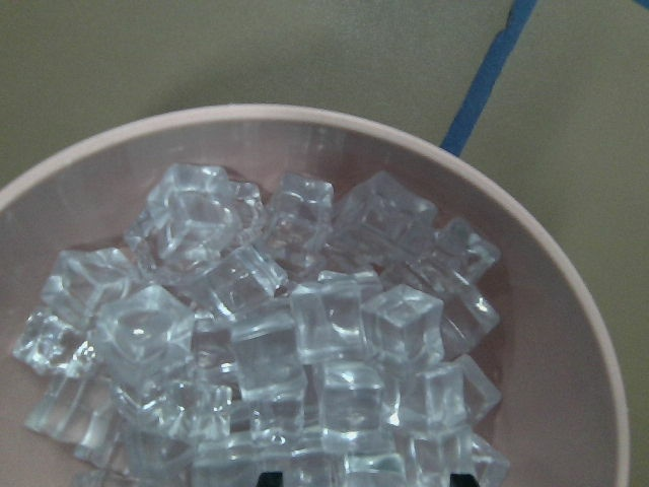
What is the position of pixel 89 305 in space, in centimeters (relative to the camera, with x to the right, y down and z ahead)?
(-7.9, 2.1, 15.7)

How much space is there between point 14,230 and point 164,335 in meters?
0.057

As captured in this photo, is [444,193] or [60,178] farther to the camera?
[444,193]

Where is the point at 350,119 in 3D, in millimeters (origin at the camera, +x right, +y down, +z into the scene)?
(6, -30, 114)

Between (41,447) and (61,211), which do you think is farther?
(41,447)

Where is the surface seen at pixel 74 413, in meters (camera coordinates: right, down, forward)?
(-0.090, 0.062, 0.168)

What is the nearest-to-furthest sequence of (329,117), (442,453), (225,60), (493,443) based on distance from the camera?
(329,117)
(442,453)
(493,443)
(225,60)

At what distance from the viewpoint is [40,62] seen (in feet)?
0.652

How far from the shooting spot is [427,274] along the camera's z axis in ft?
0.516

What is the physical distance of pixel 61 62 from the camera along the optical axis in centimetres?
19.9

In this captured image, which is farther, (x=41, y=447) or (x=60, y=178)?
(x=41, y=447)

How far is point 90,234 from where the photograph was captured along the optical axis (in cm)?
15.4

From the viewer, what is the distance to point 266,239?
16.1 cm

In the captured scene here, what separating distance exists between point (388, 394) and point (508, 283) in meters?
0.055

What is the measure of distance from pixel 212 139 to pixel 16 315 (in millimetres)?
89

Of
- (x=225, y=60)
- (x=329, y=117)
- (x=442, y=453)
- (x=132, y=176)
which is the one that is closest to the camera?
(x=329, y=117)

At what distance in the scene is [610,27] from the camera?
0.698 feet

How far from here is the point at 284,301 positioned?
159mm

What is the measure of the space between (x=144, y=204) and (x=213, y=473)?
91 millimetres

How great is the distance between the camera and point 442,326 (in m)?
0.163

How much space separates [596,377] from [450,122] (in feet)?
0.410

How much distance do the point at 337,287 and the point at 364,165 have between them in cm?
4.2

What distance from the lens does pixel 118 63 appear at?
201 mm
